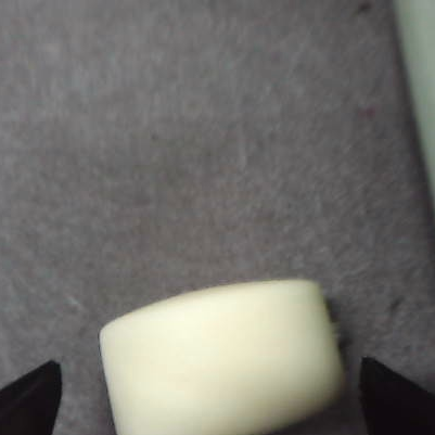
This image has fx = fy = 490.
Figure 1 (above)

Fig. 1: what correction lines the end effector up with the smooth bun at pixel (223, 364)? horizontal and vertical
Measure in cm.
Right by 0.2 cm, then up by 0.8 cm

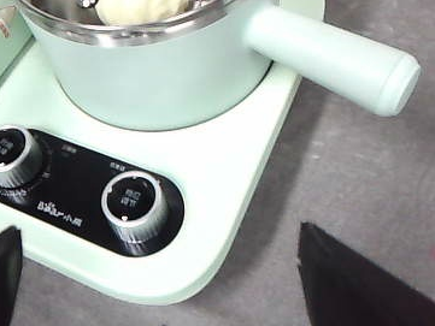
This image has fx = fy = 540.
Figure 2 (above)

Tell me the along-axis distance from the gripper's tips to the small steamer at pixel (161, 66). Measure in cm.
16.5 cm

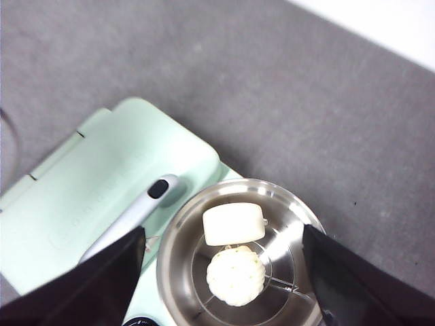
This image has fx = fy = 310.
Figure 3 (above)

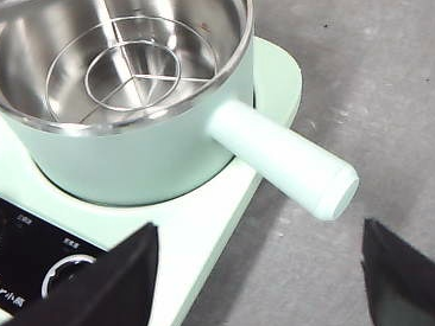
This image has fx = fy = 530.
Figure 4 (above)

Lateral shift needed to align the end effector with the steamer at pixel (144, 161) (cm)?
Left by 6.2 cm

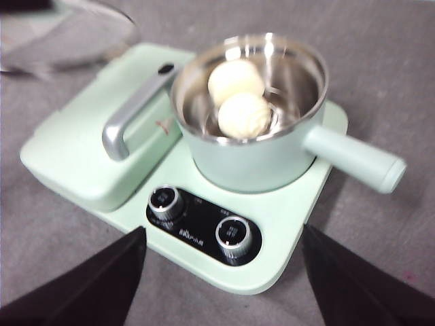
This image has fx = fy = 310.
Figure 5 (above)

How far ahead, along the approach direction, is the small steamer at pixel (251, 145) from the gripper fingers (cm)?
14.8 cm

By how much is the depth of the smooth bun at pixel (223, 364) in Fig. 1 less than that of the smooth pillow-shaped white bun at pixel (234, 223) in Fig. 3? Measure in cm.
18.4 cm

